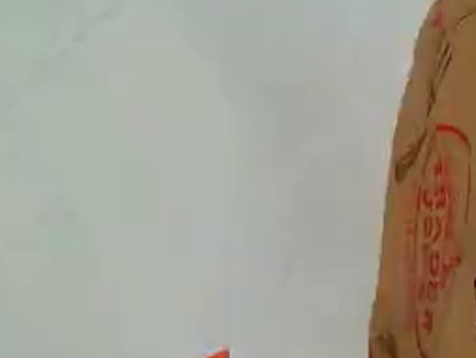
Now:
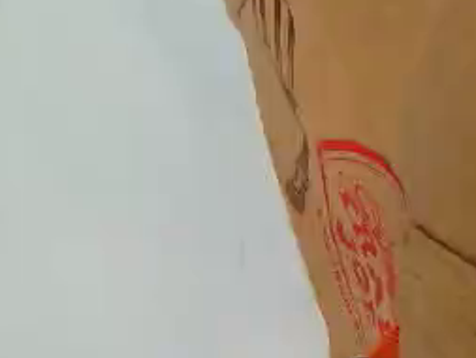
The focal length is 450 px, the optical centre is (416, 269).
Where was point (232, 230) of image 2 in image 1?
[281, 242]
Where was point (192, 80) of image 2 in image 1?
[254, 105]
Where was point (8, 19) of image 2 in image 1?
[97, 49]
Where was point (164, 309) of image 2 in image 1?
[214, 314]
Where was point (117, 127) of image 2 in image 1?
[185, 145]
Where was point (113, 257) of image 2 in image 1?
[172, 263]
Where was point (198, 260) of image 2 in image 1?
[248, 269]
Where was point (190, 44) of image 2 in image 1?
[255, 73]
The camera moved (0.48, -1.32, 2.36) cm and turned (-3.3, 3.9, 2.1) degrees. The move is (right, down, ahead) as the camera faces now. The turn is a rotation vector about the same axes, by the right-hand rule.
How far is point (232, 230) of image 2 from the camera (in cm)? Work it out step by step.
Same point in image 1: (281, 242)
Lens distortion: small
Without the rotation = (281, 242) rotated by (3.3, -3.9, -2.1) degrees = (245, 221)
Shift in x = 245 - 232 = 13 px
Pixels from centre = 245 - 416 = -171 px
Depth = (focal length * move right - pixels from centre * move ahead) / shift = (450 * 0.48 - (-171) * 2.36) / 13 = (216 - (-403.56)) / 13 = 619.56 / 13 = 47.7 cm
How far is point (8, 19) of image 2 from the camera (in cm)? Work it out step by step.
Same point in image 1: (97, 49)
Lens distortion: too large to triangulate
Depth ≈ 43.7 cm
